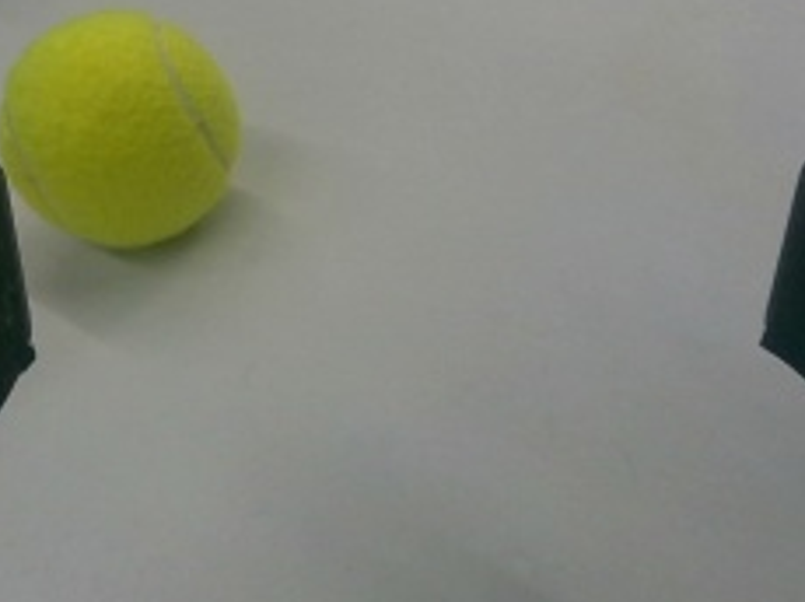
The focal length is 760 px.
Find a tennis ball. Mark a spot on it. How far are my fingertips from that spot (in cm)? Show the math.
Where the fingertips would meet: at (402, 250), depth ~ 11.2 cm
Tennis ball: at (117, 117), depth ~ 18.9 cm
Forward = object depth - fingertip depth = 18.9 - 11.2 = 7.7 cm
Right of the fingertips ~ -6.4 cm
Down from the fingertips ~ -2.8 cm
Distance = sqrt(forward**2 + right**2 + down**2) = sqrt(7.7**2 + (-6.4)**2 + (-2.8)**2) = 10.4 cm
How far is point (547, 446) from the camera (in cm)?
15.6
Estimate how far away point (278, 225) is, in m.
0.230
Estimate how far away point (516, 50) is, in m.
0.307
